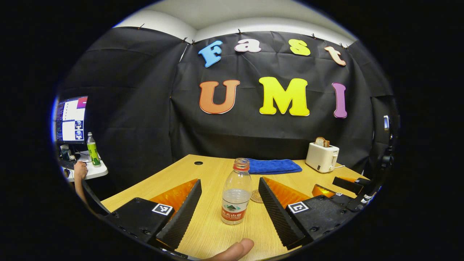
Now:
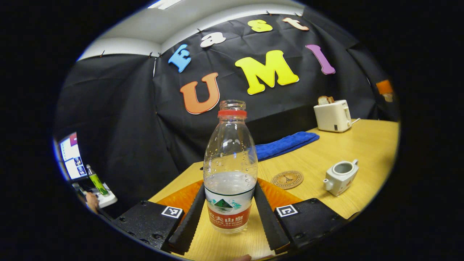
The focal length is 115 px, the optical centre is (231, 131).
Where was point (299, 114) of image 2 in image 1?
[295, 144]
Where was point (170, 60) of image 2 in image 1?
[201, 51]
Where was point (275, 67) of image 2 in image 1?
[293, 96]
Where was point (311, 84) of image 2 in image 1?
[318, 122]
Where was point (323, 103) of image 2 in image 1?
[319, 143]
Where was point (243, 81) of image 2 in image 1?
[260, 98]
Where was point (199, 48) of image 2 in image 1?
[232, 50]
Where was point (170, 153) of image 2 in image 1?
[169, 139]
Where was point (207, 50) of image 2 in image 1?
[239, 55]
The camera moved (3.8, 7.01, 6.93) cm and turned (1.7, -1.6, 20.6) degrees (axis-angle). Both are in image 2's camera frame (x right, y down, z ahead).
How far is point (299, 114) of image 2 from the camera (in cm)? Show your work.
In image 1: (295, 144)
Lens distortion: too large to triangulate
Depth by eye ≈ 57.1 cm
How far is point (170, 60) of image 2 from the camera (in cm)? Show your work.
In image 1: (201, 51)
Lens distortion: too large to triangulate
Depth by eye ≈ 73.0 cm
